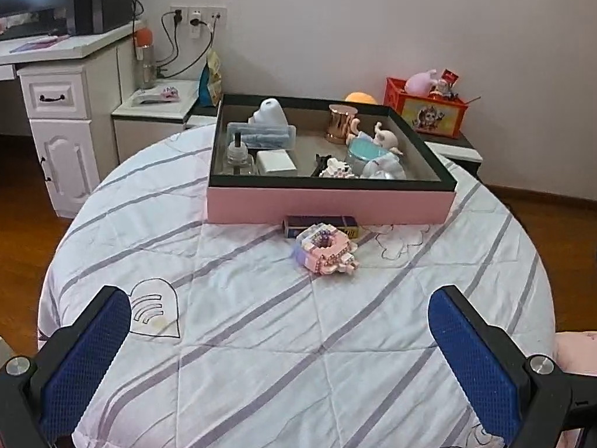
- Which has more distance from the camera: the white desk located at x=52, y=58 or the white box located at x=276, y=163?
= white desk
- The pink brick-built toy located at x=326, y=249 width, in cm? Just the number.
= 6
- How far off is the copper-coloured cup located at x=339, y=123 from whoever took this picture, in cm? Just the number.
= 53
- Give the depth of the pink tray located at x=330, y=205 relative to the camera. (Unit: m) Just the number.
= 0.38
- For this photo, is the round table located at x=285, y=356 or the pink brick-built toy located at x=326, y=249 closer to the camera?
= round table
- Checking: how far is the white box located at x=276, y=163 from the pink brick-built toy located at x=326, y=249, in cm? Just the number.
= 15
